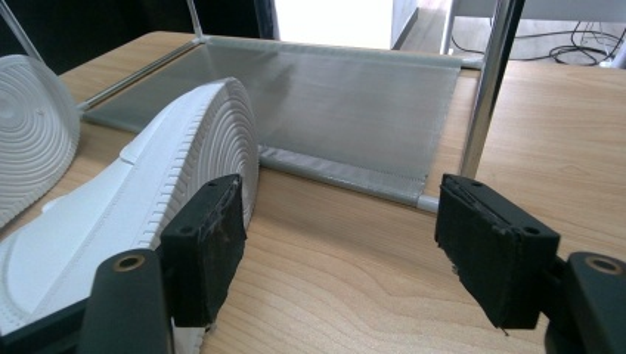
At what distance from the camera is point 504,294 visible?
0.227 feet

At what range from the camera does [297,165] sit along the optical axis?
0.979ft

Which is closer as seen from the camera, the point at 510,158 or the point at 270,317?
the point at 270,317

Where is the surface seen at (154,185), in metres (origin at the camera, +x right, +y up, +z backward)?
(-0.079, -0.004, -0.161)

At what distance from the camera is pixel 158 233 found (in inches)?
5.82

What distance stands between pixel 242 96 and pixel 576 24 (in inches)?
100.15

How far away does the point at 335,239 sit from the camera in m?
0.242

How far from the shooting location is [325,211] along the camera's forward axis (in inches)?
10.36

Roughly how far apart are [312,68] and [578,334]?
43.8 centimetres

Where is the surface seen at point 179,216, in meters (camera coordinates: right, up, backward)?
(-0.031, -0.009, -0.075)

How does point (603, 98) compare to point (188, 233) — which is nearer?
point (188, 233)

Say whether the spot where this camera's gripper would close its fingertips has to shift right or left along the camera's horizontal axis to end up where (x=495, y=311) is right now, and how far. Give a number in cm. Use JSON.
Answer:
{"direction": "right", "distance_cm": 3.2}

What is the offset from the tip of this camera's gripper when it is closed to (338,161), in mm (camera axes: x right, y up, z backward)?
(16, 21, -192)

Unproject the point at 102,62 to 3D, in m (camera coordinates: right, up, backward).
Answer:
(-0.368, 0.200, -0.558)

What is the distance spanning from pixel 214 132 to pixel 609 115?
0.379 meters

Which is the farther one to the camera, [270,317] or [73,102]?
[73,102]

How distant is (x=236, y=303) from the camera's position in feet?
0.700

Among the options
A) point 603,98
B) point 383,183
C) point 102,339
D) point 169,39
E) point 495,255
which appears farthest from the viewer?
point 169,39

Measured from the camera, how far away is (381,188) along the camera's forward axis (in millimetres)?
268

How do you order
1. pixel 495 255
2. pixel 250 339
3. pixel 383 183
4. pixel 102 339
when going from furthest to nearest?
pixel 383 183 > pixel 250 339 > pixel 495 255 > pixel 102 339

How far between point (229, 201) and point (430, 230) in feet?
0.631

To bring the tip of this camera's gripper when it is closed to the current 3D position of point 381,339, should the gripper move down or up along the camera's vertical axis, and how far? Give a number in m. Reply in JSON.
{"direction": "down", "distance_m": 0.090}

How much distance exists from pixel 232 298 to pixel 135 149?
114 millimetres

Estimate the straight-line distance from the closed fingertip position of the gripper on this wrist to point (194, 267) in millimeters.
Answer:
58

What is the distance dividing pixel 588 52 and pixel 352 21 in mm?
1272

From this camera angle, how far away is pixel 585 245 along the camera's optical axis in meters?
0.219

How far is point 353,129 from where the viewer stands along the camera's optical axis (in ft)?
1.118
